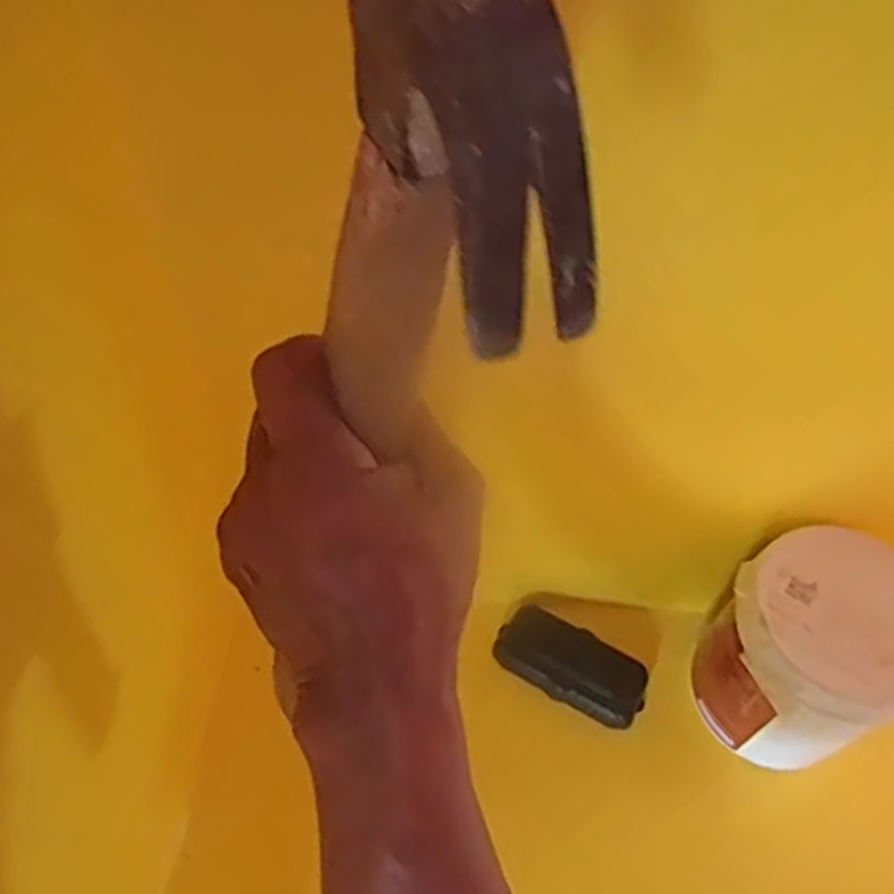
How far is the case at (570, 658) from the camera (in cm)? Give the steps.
Edges: (503, 624), (642, 709)
Actual size ≈ 11.5 cm
Apparent size = √((642 − 503)² + (709 − 624)²) = 163 px
Focal length ≈ 870 px
Distance from the camera = focal length × actual size / apparent size = 870 × 11.5 / 163 = 61.4 cm
